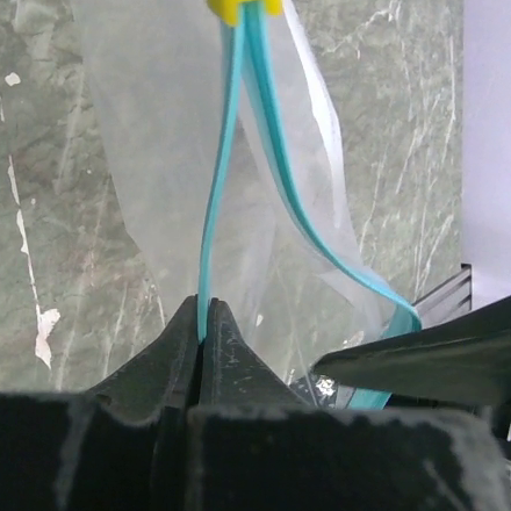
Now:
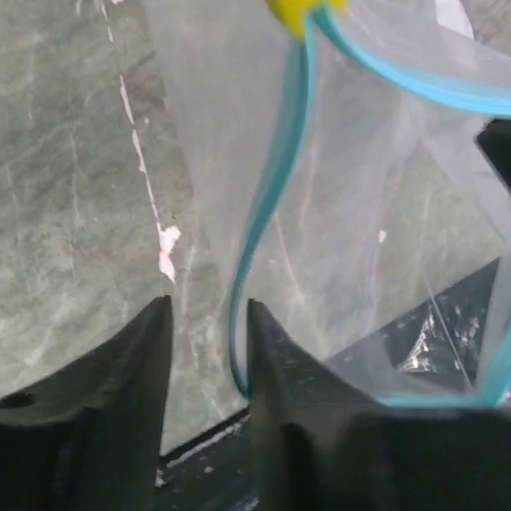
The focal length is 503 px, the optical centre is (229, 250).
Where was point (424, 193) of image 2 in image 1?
[298, 279]
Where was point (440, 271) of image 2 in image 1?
[311, 351]
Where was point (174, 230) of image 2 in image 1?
[54, 313]
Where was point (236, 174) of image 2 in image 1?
[122, 258]
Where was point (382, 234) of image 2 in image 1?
[260, 317]
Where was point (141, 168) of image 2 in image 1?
[23, 250]
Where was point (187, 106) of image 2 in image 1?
[77, 189]
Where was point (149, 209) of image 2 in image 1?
[28, 291]
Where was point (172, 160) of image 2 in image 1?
[57, 242]
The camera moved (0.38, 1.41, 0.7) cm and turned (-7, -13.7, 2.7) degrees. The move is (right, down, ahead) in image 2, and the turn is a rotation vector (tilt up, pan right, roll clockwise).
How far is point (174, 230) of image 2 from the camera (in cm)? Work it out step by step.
Match in image 1: (54, 313)
Lens distortion: small
Corrected for the turn = (54, 313) rotated by (7, 13.7, -2.7) degrees = (183, 254)
Parallax in y = 254 - 230 = 24 px
Pixels from centre = 254 - 250 = 4 px
Depth = (focal length * move down - pixels from centre * move ahead) / parallax = (503 * 1.41 - 4 * 0.7) / 24 = (709.23 - 2.8) / 24 = 706.43 / 24 = 29.4 cm
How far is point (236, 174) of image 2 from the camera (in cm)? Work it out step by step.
Match in image 1: (122, 258)
Lens distortion: small
Corrected for the turn = (122, 258) rotated by (7, 13.7, -2.7) degrees = (243, 199)
Parallax in y = 199 - 174 = 25 px
Pixels from centre = 199 - 250 = -51 px
Depth = (focal length * move down - pixels from centre * move ahead) / parallax = (503 * 1.41 - (-51) * 0.7) / 25 = (709.23 - (-35.7)) / 25 = 744.93 / 25 = 29.8 cm
